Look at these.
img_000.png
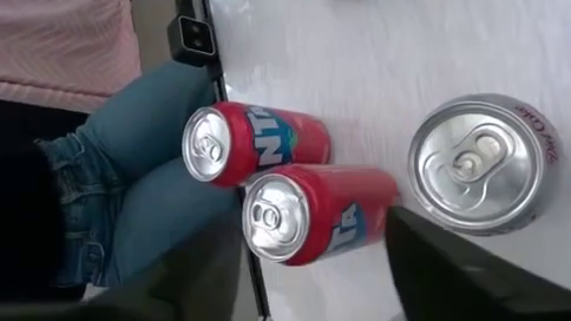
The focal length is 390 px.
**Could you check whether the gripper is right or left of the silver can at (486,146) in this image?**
Left

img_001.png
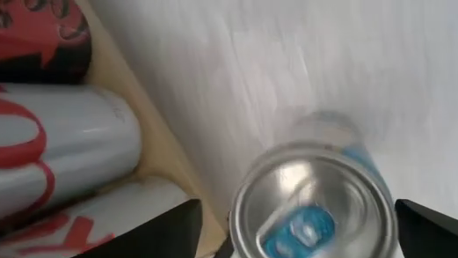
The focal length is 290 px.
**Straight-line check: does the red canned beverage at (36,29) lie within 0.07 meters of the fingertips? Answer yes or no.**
No

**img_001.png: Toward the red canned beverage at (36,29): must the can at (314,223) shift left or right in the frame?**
Left

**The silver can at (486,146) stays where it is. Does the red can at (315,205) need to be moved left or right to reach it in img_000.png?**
Right

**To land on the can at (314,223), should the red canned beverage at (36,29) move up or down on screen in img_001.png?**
Down

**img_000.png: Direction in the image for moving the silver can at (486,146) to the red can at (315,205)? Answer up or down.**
Down

